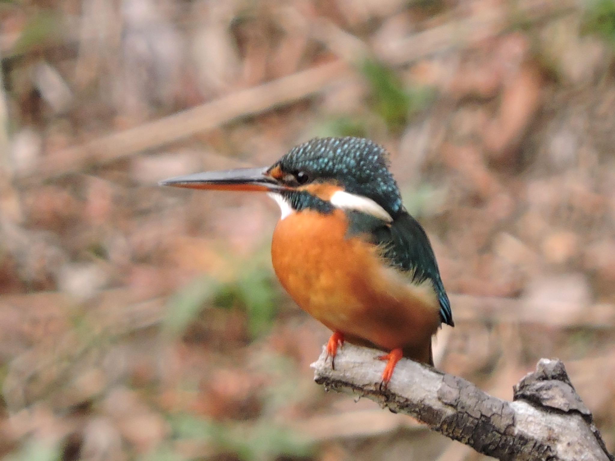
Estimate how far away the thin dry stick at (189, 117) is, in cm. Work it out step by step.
Opposite edges: (22, 178), (349, 69)
True size: about 16.0 cm
Size in the image = sqrt((349 - 22)^2 + (178 - 69)^2) = 345 px
Focal length: about 11760 px
Distance = focal length * true size / size in the image = 11760 * 16.0 / 345 = 545.4 cm
